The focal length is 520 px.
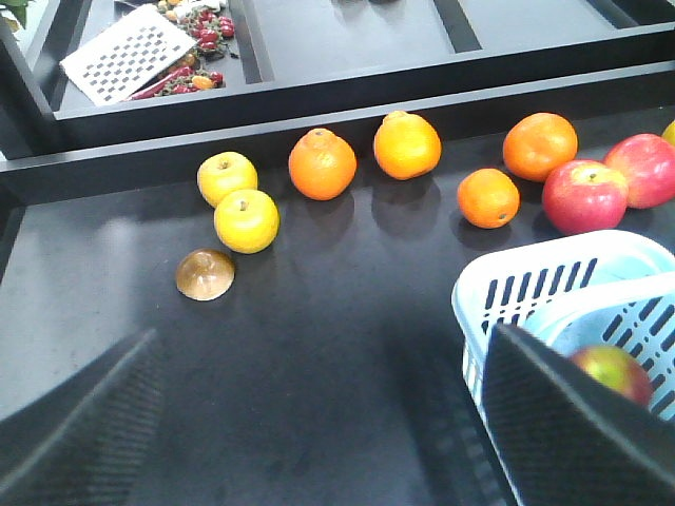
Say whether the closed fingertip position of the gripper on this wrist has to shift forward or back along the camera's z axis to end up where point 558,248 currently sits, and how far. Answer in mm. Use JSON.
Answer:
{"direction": "forward", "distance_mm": 348}

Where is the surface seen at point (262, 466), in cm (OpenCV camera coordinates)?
(-6.0, 22.3, 49.9)

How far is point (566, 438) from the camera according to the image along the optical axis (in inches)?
3.04

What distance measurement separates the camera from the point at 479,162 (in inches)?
30.15

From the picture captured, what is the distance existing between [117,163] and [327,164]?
0.299 m

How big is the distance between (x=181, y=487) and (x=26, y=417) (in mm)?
471

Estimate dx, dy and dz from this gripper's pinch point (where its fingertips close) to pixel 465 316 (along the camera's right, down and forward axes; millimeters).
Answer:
(113, 39, 303)

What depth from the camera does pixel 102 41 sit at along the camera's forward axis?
0.999 meters

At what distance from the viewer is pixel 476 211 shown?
0.648 meters

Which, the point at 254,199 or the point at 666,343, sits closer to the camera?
the point at 666,343

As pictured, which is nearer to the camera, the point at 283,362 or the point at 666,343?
the point at 666,343

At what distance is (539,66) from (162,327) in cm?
70.4

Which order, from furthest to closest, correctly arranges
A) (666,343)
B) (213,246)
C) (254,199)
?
(213,246)
(254,199)
(666,343)

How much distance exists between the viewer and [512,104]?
2.536ft

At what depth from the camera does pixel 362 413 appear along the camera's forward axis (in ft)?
1.731

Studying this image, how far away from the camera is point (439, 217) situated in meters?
0.700

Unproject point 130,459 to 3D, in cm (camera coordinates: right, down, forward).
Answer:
(-3.4, 3.9, 9.1)

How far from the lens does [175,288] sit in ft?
2.123

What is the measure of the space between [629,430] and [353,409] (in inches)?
18.85

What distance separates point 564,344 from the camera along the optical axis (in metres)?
0.558

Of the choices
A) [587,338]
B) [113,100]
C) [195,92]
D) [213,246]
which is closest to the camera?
[587,338]

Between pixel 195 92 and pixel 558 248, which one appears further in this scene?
pixel 195 92

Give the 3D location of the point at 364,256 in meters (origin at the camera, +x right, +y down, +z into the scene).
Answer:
(0.049, 0.032, 0.662)

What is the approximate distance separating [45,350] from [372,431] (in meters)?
0.379

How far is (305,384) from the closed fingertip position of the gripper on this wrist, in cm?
45.2

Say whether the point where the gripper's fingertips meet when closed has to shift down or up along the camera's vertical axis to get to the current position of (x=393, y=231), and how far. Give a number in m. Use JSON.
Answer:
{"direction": "up", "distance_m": 0.031}

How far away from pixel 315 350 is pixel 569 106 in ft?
1.779
